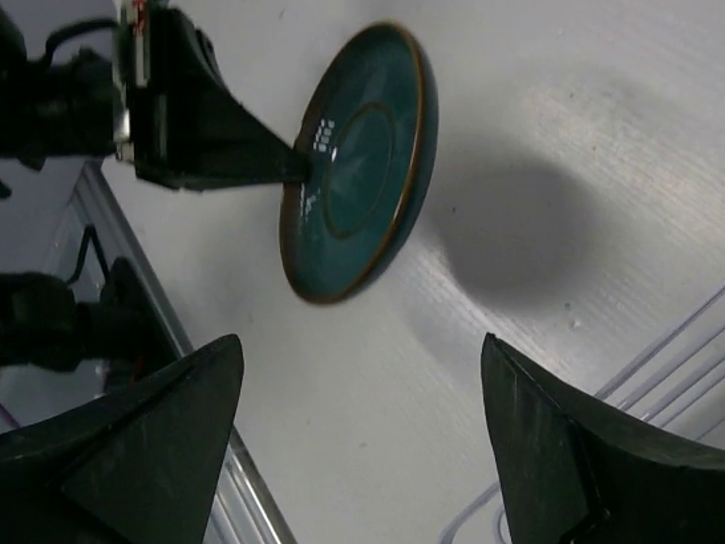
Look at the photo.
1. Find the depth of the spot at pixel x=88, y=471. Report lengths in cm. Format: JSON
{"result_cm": 7.2}
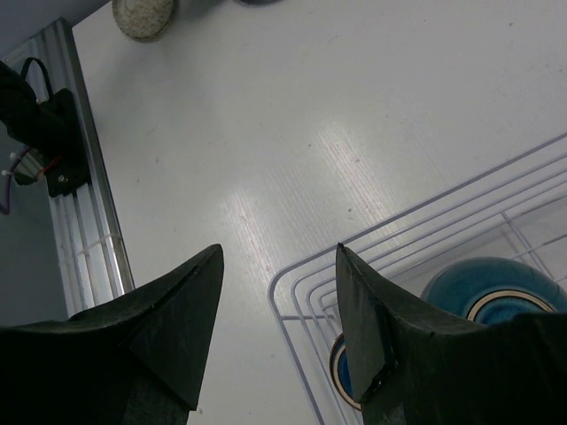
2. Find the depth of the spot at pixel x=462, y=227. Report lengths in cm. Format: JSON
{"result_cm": 35.0}
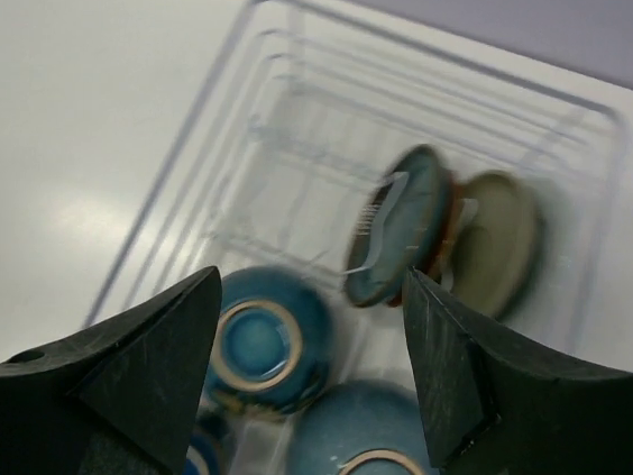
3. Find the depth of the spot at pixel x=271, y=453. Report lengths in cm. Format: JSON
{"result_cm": 38.0}
